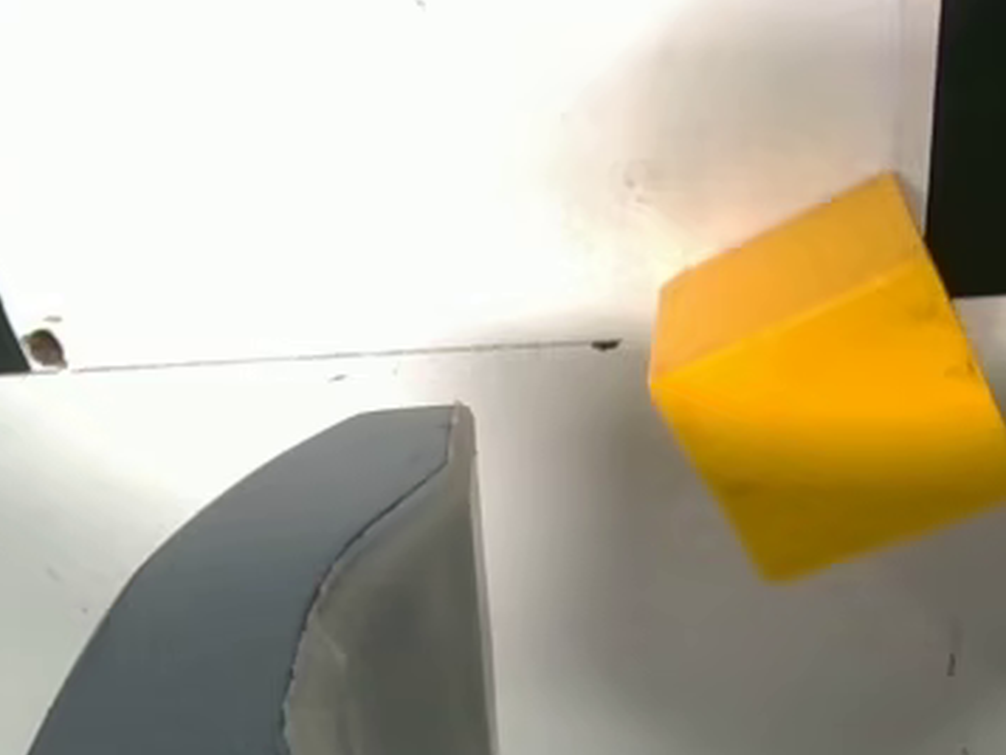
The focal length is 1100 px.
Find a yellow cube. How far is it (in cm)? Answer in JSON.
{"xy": [838, 381], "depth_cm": 14.7}
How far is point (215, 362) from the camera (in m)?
0.214
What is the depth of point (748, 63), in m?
0.167
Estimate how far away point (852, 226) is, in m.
0.161
